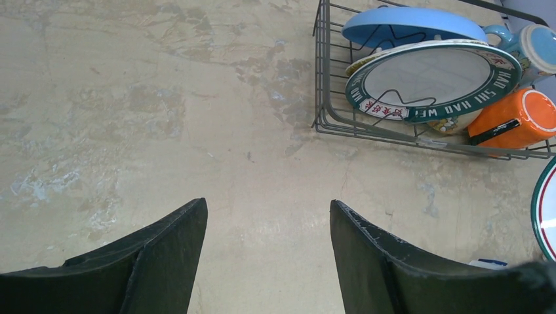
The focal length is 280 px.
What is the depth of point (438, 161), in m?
0.48
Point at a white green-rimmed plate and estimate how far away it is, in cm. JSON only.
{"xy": [450, 76], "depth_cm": 35.8}
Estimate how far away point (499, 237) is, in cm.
46.8
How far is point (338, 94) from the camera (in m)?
0.47
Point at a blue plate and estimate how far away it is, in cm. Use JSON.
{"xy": [402, 25], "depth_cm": 33.3}
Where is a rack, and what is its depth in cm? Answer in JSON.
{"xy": [362, 125], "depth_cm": 40.9}
